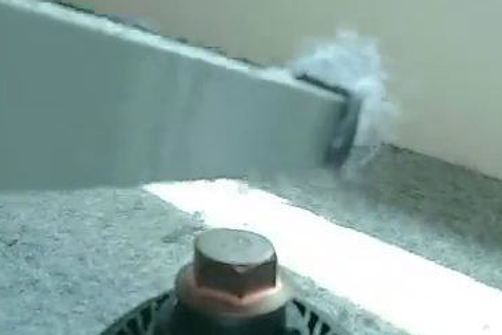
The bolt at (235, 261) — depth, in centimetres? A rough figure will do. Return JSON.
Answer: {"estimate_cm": 11}
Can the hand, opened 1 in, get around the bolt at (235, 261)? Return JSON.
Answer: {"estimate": true}
